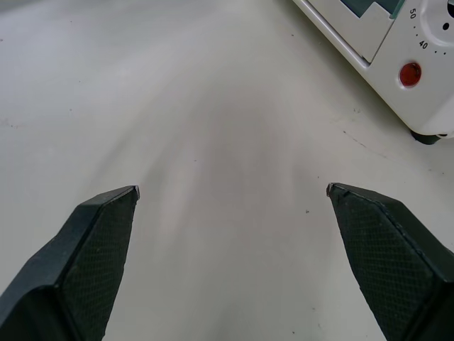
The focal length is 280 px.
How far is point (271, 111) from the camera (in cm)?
17.5
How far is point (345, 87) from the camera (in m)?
0.187
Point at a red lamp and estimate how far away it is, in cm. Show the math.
Position in the image: (411, 73)
Edges: (410, 62), (410, 87)
Apparent size = 87 - 62 = 25 px
Physical size ~ 1.2 cm
Depth = focal length * physical size / apparent size = 280 * 1.2 / 25 = 13.4 cm
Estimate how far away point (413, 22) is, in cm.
13.3
